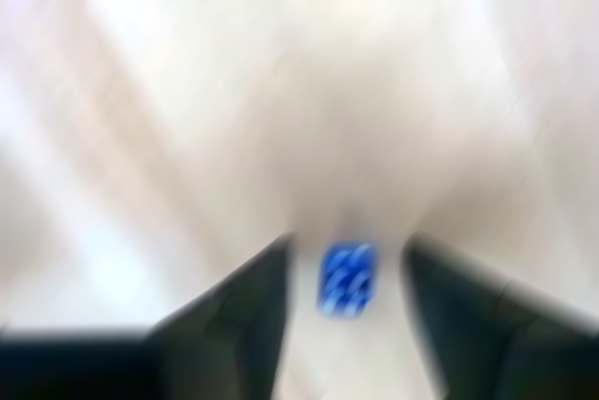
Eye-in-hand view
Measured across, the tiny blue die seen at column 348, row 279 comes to 1.4 centimetres.
